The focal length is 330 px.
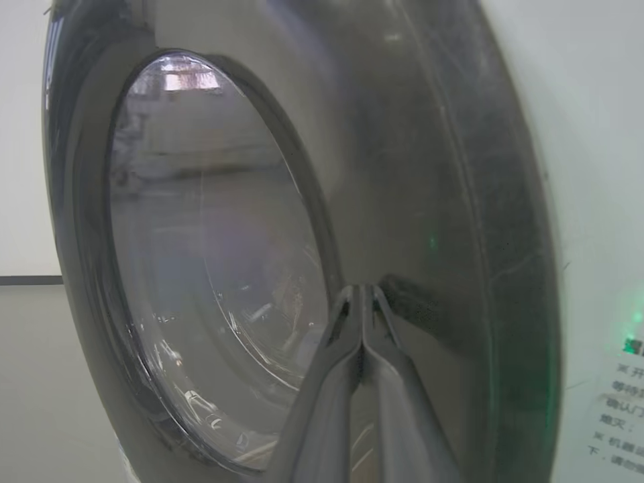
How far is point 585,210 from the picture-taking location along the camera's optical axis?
0.078 m

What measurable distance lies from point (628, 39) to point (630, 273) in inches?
2.16

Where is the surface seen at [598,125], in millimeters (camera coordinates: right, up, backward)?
(68, 28, -74)

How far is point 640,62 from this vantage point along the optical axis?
66mm

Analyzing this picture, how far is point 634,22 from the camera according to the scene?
0.214ft

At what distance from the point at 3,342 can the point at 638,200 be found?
4.469ft

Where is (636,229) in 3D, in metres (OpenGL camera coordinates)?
(0.075, 0.003, -0.072)

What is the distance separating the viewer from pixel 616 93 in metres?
0.070

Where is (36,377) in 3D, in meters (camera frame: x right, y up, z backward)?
(-0.717, -0.342, -0.868)

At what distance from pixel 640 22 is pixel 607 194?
3.9 centimetres

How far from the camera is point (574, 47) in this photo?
7.4 centimetres

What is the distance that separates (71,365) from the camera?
0.896 metres

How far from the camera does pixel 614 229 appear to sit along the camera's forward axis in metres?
0.075

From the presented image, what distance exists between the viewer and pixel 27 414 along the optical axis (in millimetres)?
747

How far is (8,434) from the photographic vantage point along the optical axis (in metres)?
0.690

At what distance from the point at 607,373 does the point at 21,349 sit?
1.279m
